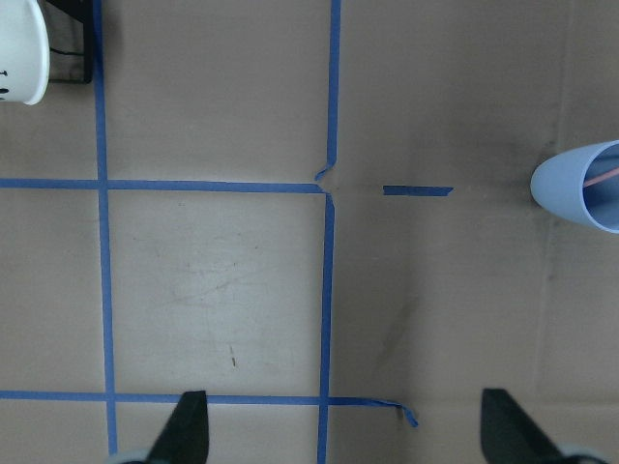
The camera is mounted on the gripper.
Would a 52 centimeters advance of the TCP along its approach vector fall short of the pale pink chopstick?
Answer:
no
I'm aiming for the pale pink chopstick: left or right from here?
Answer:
The side of the gripper that the pale pink chopstick is on is the right.
